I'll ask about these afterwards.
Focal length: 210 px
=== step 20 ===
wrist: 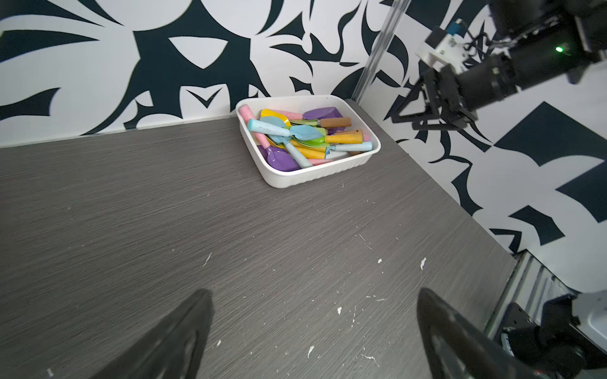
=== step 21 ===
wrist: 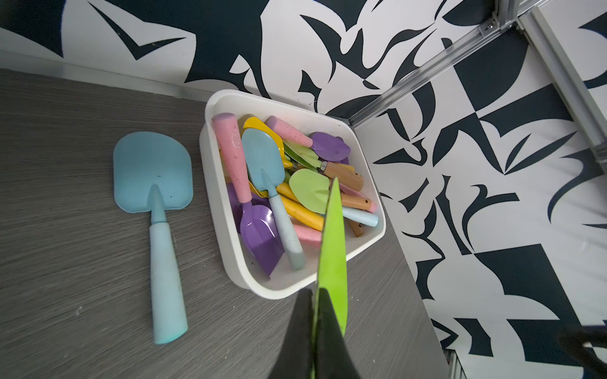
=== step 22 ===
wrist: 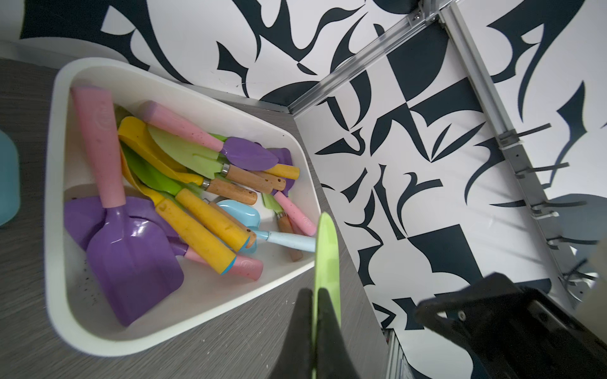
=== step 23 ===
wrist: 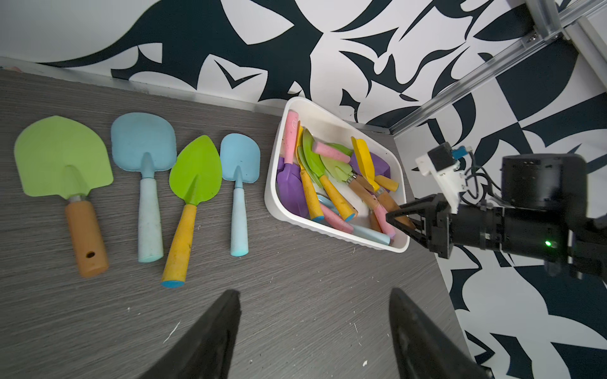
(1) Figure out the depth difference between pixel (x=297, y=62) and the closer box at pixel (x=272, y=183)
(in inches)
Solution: 3.3 inches
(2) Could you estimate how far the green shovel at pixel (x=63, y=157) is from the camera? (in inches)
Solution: 10.2 inches
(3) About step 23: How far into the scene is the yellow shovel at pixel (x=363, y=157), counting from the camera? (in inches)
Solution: 17.9 inches
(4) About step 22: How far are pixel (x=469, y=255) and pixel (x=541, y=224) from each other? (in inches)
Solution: 6.2 inches
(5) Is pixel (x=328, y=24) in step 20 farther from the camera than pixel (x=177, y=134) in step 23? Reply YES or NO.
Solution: YES
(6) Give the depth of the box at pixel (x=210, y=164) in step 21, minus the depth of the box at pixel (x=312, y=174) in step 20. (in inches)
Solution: -9.9 inches
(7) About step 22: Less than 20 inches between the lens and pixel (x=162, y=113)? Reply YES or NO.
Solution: YES
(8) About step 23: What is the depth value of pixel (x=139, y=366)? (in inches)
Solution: 9.5 inches
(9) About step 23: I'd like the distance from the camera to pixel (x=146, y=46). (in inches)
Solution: 12.4 inches
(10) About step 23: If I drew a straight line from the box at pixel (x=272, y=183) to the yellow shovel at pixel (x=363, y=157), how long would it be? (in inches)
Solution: 8.5 inches
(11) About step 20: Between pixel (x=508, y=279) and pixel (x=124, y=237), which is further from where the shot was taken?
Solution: pixel (x=508, y=279)
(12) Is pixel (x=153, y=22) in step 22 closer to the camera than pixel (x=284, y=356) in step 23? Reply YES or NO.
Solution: YES
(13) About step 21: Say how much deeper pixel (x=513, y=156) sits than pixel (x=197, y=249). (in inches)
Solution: 10.3 inches
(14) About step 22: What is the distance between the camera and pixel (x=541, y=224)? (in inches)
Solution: 18.1 inches
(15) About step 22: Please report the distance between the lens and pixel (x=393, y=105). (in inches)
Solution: 22.9 inches
